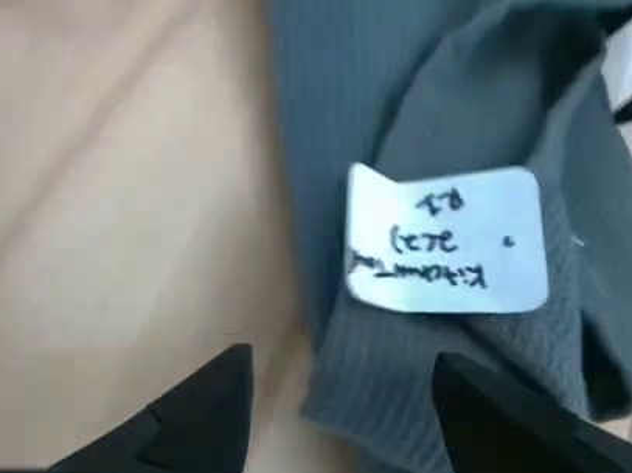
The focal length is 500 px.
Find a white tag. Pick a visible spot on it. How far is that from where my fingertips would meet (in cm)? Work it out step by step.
Where the fingertips would meet: pixel (348, 367), depth ≈ 10.9 cm
White tag: pixel (446, 239), depth ≈ 14.5 cm
Forward = object depth − fingertip depth = 14.5 − 10.9 = 3.6 cm
Right of the fingertips ≈ 3.2 cm
Down from the fingertips ≈ -3.1 cm
Straight-line distance = √(forward² + right² + down²) = √(3.6² + 3.2² + (-3.1)²) = 5.7 cm
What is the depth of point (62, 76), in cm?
11.7
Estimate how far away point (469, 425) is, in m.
0.088
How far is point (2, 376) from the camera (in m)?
0.109
